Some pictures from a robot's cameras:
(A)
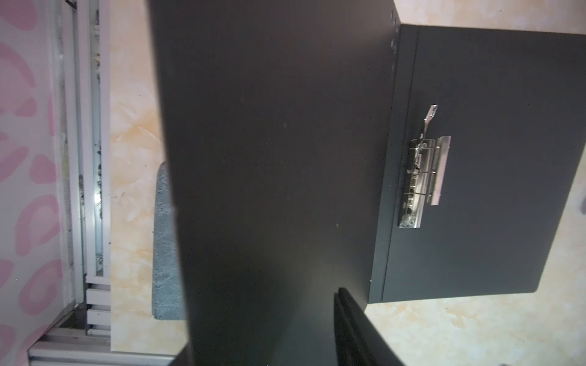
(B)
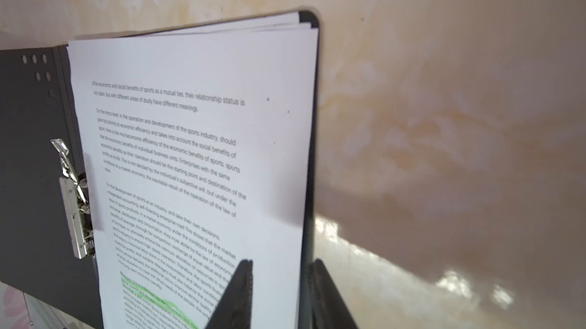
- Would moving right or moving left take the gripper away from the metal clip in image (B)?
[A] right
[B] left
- [A]
